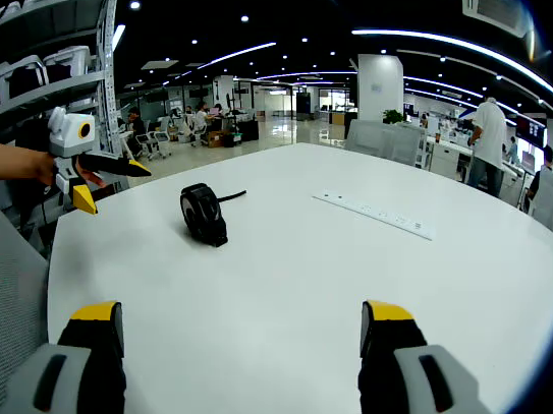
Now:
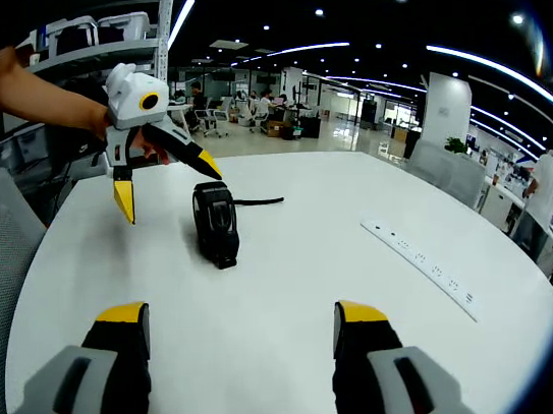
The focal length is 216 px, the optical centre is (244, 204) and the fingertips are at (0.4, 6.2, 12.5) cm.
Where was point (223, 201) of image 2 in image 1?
[207, 196]
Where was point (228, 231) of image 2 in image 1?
[216, 218]
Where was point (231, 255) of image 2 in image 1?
[222, 235]
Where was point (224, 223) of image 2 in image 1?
[214, 211]
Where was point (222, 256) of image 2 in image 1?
[217, 237]
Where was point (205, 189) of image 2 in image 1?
[192, 190]
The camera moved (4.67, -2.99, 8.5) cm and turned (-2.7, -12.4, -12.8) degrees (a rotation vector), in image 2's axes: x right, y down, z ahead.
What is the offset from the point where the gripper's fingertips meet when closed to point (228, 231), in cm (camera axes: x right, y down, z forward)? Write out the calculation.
In image 1: (216, 218)
Lens distortion: small
Without the rotation = (216, 218) rotated by (2.7, 12.4, 12.8) degrees = (261, 206)
Disparity in x = 261 − 228 = 33 px
Pixels from centre = 261 − 244 = 17 px
Depth = (focal length × move right − pixels from centre × move ahead) ÷ disparity = (216 × 4.67 − 17 × 8.5) ÷ 33 = (1008.72 − 144.5) ÷ 33 = 864.22 ÷ 33 = 26.2 cm
Right of the camera = (x − centre x) × depth ÷ focal length = (228 − 244) × 26.2 ÷ 216 = -1.9 cm
Down from the camera = (y − centre y) × depth ÷ focal length = (231 − 204) × 26.2 ÷ 216 = 3.3 cm
Offset = (right, down, depth) − fingertips = (-1.9, 3.3, 26.2) − (0.4, 6.2, 12.5) = (-2.3, -2.9, 13.7) cm
Between the fingers? no
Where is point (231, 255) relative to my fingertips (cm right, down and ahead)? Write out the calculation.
In image 1: (222, 235)
Lens distortion: small
Without the rotation = (222, 235) rotated by (2.7, 12.4, 12.8) degrees = (263, 224)
Disparity in x = 263 − 231 = 32 px
Pixels from centre = 263 − 244 = 19 px
Depth = (focal length × move right − pixels from centre × move ahead) ÷ disparity = (216 × 4.67 − 19 × 8.5) ÷ 32 = (1008.72 − 161.5) ÷ 32 = 847.22 ÷ 32 = 26.5 cm
Right of the camera ≈ -1.7 cm
Down from the camera ≈ 6.4 cm
Offset = (right, down, depth) − fingertips = (-1.7, 6.4, 26.5) − (0.4, 6.2, 12.5) = (-2.1, 0.2, 14.0) cm
Between the fingers? no
